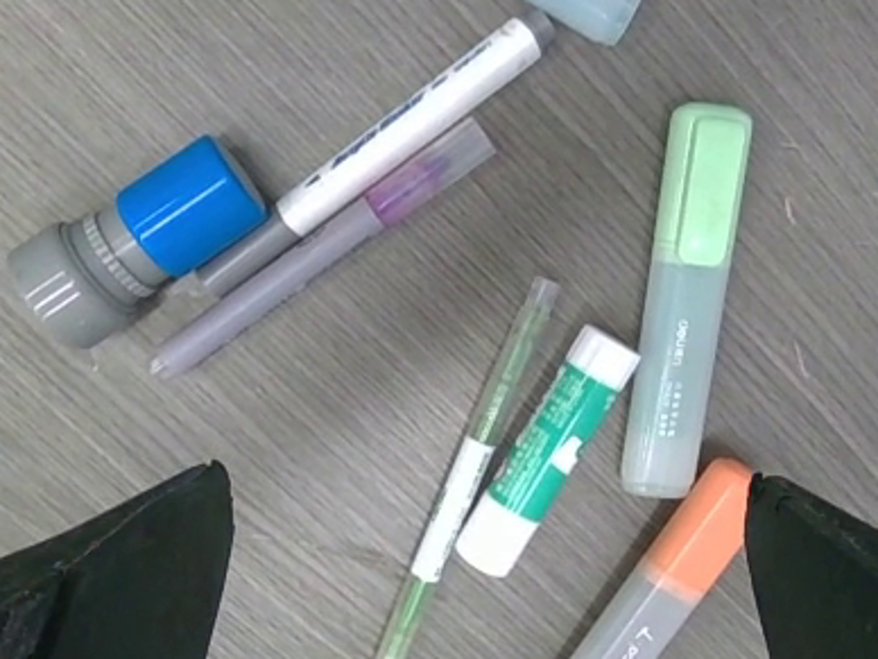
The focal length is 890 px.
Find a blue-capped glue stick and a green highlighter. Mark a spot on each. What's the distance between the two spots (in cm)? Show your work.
Blue-capped glue stick: at (87, 277), depth ≈ 22.9 cm
Green highlighter: at (707, 155), depth ≈ 25.0 cm
Difference in the image plane ≈ 17.0 cm
Depth difference = 25.0 - 22.9 = 2.1 cm
Total distance = √(difference in the image plane² + depth difference²) = √(17.0² + 2.1²) = 17.1 cm
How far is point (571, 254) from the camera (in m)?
0.268
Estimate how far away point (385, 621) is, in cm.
29.1
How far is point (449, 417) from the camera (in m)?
0.277
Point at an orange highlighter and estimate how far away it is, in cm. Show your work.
Position in the image: (702, 537)
Opposite edges: (618, 593), (675, 635)
Apparent size = √((675 - 618)² + (635 - 593)²) = 71 px
True size ≈ 2.2 cm
Depth = focal length · true size / apparent size = 890 · 2.2 / 71 = 27.6 cm
